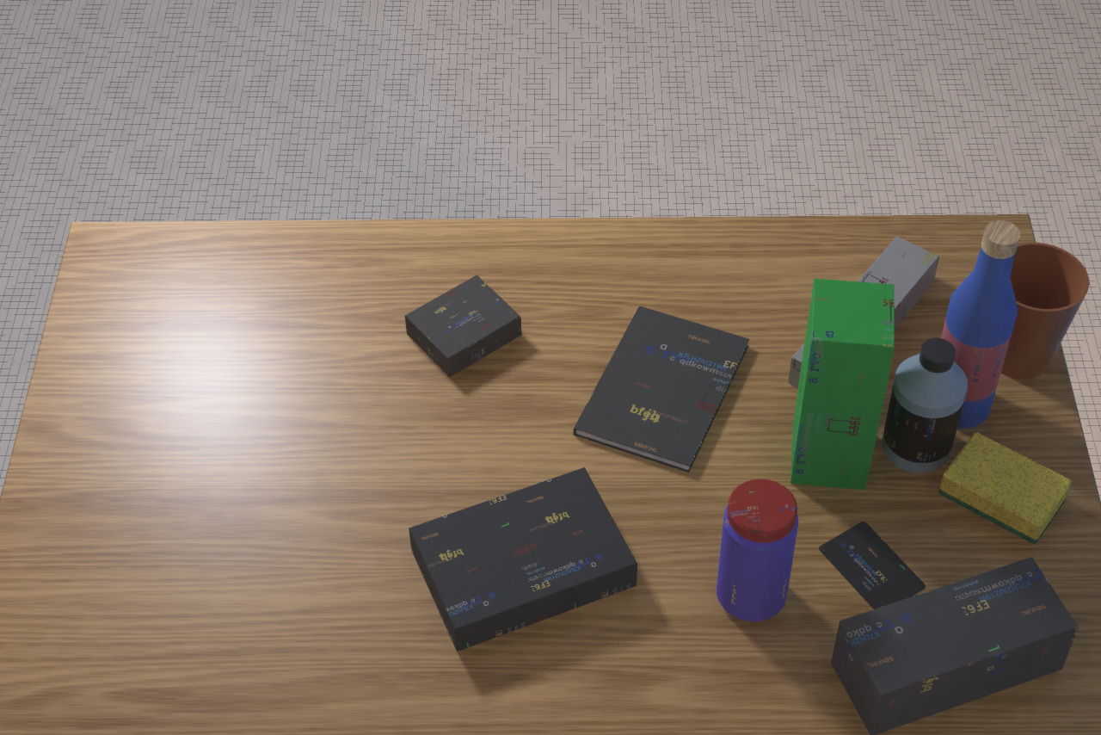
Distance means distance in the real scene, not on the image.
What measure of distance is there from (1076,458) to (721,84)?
1751 millimetres

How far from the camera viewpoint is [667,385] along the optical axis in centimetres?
168.3

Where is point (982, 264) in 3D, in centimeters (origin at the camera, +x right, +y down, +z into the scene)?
(37.6, -8.9, 151.9)

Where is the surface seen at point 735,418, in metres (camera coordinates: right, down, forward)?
(0.176, 0.049, 1.668)

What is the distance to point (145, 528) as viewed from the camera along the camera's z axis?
159.5cm

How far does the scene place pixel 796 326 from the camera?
1.74 metres

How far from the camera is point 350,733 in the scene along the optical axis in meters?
1.46

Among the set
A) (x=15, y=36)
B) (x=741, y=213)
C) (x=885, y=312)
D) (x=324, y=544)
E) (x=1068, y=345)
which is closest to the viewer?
(x=885, y=312)

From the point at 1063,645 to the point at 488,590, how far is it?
0.48 metres

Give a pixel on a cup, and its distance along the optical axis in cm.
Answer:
(1042, 288), 168.8 cm

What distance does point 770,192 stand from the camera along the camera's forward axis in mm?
3073

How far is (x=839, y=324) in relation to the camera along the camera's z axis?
1476mm

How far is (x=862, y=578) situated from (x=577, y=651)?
26.2 centimetres

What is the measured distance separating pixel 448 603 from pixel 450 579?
0.081 feet

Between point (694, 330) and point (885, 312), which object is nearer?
point (885, 312)

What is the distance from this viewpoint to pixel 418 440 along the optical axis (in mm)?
1656

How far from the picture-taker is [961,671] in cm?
141.5

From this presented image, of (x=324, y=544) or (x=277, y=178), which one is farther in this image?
(x=277, y=178)
